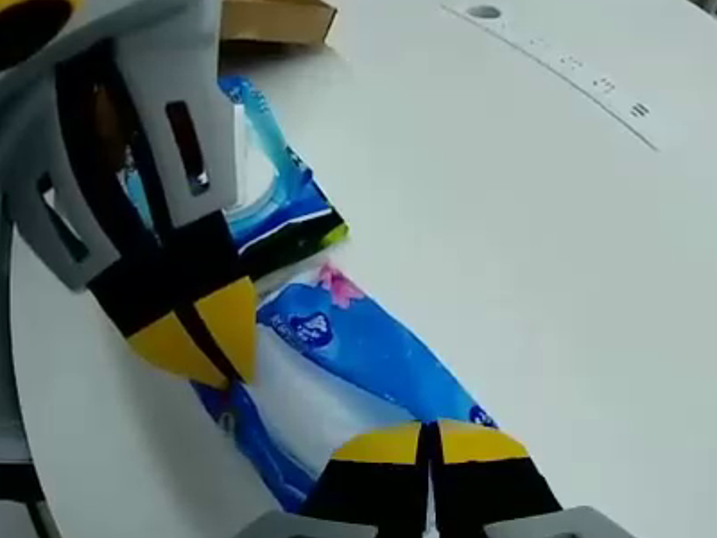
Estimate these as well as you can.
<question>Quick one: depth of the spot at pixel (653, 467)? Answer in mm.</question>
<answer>138 millimeters</answer>
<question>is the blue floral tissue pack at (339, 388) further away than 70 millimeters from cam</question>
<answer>Yes</answer>
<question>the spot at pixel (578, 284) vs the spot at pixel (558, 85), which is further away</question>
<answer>The spot at pixel (558, 85)</answer>
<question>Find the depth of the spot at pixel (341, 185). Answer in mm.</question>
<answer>246 millimeters</answer>
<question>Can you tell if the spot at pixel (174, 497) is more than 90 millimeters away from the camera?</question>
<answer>Yes</answer>
